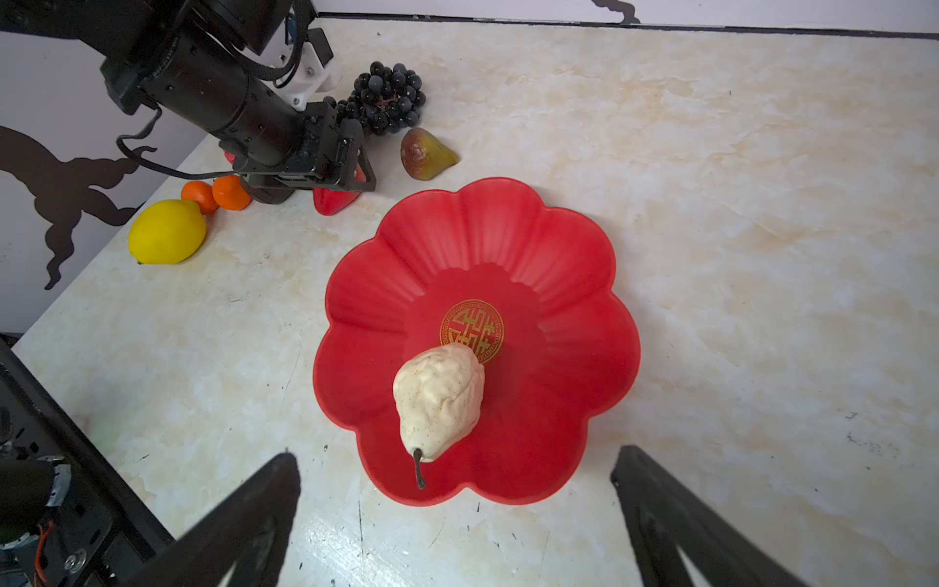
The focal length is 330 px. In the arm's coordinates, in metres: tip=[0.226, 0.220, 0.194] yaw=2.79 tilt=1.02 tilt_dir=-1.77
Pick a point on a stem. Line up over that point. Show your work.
Stem: at (422, 484)
Going straight down, the gripper lands at: (508, 484)
Gap right in the picture ≈ -0.046 m
Gap up in the picture ≈ -0.001 m
Picture right, in the arm's axes = (cos(yaw), sin(yaw)) = (cos(2.79), sin(2.79)) = (-0.939, 0.344)
Picture up, in the arm's axes = (-sin(yaw), cos(yaw)) = (-0.344, -0.939)
Move = gap right × picture right + gap up × picture up = -0.046 × (-0.939, 0.344) + (-0.001) × (-0.344, -0.939) = (0.044, -0.015) m
New position = tip + move = (0.226, 0.220) + (0.044, -0.015) = (0.270, 0.205) m
Length of the move = √(0.044² + (-0.015)²) = 0.046 m
Already lined up (within 0.02 m)? 0.046 ≥ 0.02, so no
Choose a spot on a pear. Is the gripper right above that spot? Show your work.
Pear: at (428, 155)
Going straight down, the gripper lands at: (508, 484)
Gap right in the picture ≈ -0.069 m
Gap up in the picture ≈ 0.298 m
Picture right, in the arm's axes = (cos(yaw), sin(yaw)) = (cos(2.79), sin(2.79)) = (-0.939, 0.344)
Picture up, in the arm's axes = (-sin(yaw), cos(yaw)) = (-0.344, -0.939)
Move = gap right × picture right + gap up × picture up = -0.069 × (-0.939, 0.344) + 0.298 × (-0.344, -0.939) = (-0.038, -0.304) m
New position = tip + move = (0.226, 0.220) + (-0.038, -0.304) = (0.188, -0.084) m
Length of the move = √((-0.038)² + (-0.304)²) = 0.306 m
Lined up (within 0.02 m)? 0.306 ≥ 0.02, so no
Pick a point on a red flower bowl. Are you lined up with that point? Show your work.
Red flower bowl: at (487, 270)
Going straight down, the gripper lands at: (508, 484)
Gap right in the picture ≈ -0.014 m
Gap up in the picture ≈ 0.175 m
Picture right, in the arm's axes = (cos(yaw), sin(yaw)) = (cos(2.79), sin(2.79)) = (-0.939, 0.344)
Picture up, in the arm's axes = (-sin(yaw), cos(yaw)) = (-0.344, -0.939)
Move = gap right × picture right + gap up × picture up = -0.014 × (-0.939, 0.344) + 0.175 × (-0.344, -0.939) = (-0.047, -0.169) m
New position = tip + move = (0.226, 0.220) + (-0.047, -0.169) = (0.179, 0.051) m
Length of the move = √((-0.047)² + (-0.169)²) = 0.175 m
Lined up (within 0.02 m)? 0.175 ≥ 0.02, so no
